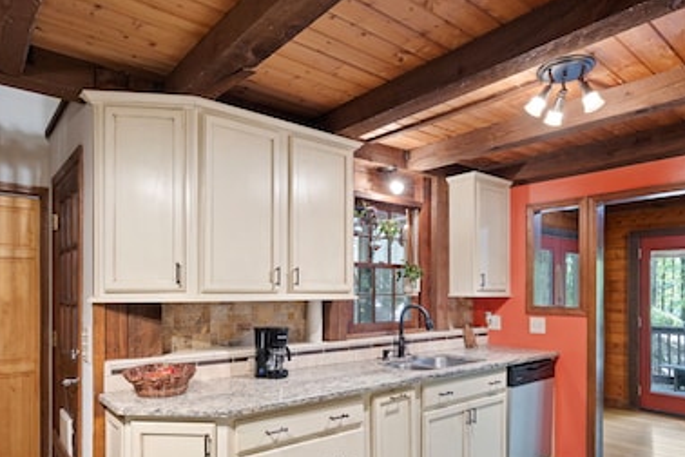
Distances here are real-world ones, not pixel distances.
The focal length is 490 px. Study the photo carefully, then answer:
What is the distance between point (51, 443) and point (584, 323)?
12.6ft

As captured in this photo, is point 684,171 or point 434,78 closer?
point 434,78

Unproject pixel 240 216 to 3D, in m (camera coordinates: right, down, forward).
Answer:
(-0.52, -0.05, 2.49)

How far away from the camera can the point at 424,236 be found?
392 centimetres

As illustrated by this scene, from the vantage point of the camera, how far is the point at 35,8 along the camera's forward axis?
5.61ft

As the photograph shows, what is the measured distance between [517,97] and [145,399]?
246 centimetres

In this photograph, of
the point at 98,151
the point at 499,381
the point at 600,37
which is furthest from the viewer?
the point at 499,381

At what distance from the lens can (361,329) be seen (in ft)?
11.1

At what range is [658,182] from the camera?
10.9 ft

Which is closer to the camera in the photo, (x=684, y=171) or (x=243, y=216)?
(x=243, y=216)

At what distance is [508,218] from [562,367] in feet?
4.17

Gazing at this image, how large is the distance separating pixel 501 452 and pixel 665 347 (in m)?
3.35

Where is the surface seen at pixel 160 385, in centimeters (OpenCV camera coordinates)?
(-81, 70, 209)

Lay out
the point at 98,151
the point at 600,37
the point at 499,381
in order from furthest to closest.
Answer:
the point at 499,381
the point at 98,151
the point at 600,37

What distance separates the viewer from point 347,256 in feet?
9.60

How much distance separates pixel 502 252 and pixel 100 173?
3032 millimetres

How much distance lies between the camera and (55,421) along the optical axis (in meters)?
3.05

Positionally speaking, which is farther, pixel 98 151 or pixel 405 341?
pixel 405 341

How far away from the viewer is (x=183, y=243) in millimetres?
2292

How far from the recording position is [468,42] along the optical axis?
2196mm

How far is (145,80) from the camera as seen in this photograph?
8.24 feet

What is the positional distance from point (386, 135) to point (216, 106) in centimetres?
134

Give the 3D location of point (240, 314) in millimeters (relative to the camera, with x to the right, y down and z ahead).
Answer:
(-614, 527, 2870)
